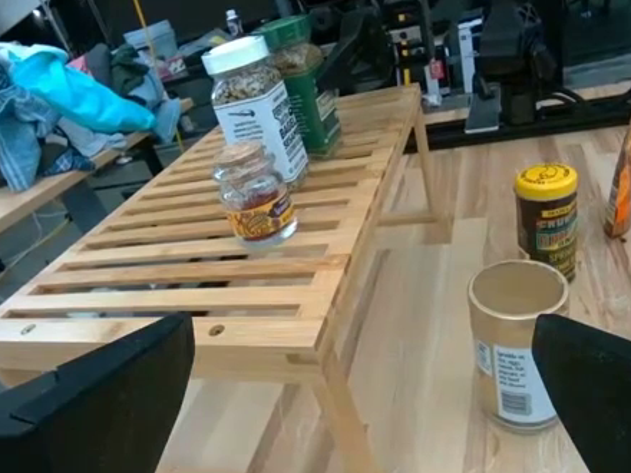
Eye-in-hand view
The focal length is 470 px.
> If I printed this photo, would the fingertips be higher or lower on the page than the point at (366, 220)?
lower
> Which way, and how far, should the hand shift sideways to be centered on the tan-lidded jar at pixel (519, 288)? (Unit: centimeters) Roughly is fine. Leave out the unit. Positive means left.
-12
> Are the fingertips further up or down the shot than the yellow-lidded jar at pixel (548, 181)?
down
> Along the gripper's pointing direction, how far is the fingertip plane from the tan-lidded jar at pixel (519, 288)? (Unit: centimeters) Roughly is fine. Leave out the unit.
19
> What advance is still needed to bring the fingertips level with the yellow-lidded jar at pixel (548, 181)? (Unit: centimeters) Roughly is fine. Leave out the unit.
30
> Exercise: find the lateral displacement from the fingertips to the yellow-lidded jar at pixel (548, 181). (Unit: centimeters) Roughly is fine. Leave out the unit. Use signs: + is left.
-18
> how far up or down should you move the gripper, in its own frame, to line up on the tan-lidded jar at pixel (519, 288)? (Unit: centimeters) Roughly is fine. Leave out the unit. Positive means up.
-7
